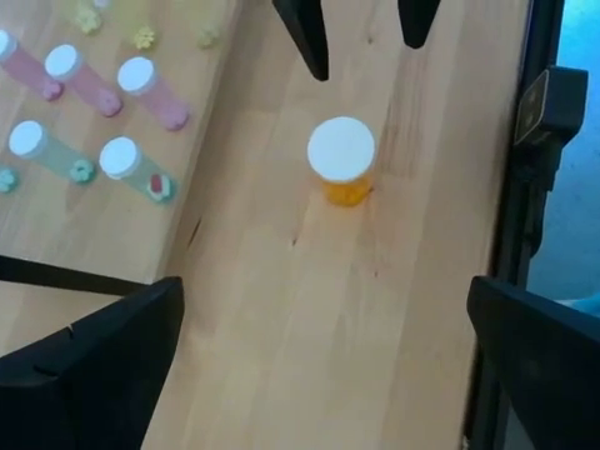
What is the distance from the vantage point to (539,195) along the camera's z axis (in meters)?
0.29

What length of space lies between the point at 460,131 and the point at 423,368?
0.625ft

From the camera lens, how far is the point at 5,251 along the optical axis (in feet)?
1.06

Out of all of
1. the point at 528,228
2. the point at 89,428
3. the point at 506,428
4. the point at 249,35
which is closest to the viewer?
the point at 89,428

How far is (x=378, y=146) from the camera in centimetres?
34.5

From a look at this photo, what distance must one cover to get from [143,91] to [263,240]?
0.14 meters

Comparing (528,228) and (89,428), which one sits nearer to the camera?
(89,428)

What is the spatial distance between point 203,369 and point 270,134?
0.21m

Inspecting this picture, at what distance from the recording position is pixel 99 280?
0.24 metres

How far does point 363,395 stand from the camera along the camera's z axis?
0.29 m

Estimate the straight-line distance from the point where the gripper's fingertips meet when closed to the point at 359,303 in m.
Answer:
0.21

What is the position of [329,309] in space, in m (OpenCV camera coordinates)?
(0.022, 0.065, 0.313)

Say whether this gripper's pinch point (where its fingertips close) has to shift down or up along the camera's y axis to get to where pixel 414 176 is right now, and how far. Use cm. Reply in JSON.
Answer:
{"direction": "up", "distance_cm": 5.9}

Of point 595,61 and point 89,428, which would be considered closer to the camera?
point 89,428

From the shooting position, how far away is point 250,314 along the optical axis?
1.056 ft

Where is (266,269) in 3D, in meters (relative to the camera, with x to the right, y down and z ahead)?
(-0.027, 0.036, 0.330)

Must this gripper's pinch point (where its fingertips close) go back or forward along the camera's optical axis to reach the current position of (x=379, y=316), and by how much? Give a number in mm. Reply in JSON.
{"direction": "forward", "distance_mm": 197}

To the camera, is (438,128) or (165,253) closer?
(165,253)

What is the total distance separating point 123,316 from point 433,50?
0.37 meters

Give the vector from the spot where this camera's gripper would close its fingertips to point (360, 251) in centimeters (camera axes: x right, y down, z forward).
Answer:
(4.1, 0.1, 21.2)

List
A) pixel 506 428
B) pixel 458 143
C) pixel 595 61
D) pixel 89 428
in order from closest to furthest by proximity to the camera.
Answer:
pixel 89 428
pixel 506 428
pixel 458 143
pixel 595 61

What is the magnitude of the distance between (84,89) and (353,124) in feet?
0.69

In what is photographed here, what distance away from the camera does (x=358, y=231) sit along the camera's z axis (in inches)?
12.87

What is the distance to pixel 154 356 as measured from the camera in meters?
0.09

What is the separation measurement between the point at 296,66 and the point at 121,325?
13.82 inches

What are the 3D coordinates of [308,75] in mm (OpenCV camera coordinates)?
(7, -138, 376)

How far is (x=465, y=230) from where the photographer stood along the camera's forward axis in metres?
0.32
